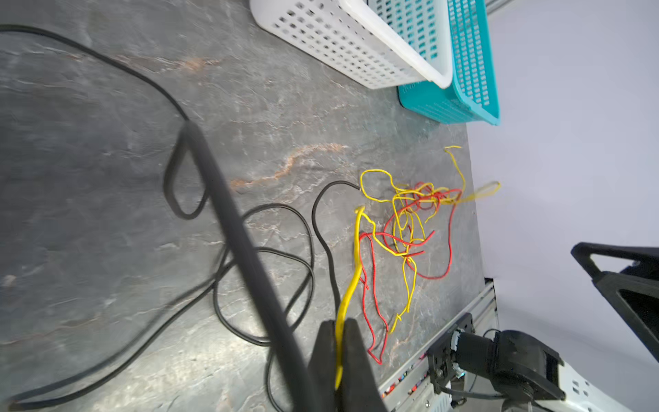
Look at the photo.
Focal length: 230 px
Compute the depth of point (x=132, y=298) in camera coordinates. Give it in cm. Roughly 15.6 centimeters from the viewpoint.
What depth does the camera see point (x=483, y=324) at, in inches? Roughly 23.2 inches from the viewpoint.
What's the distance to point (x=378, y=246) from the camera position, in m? I'd say 0.336 meters.
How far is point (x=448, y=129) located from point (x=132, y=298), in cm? Just about 62.3 centimeters.
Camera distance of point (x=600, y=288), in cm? Depth: 20.4 centimeters.
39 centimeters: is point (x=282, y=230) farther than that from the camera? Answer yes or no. No
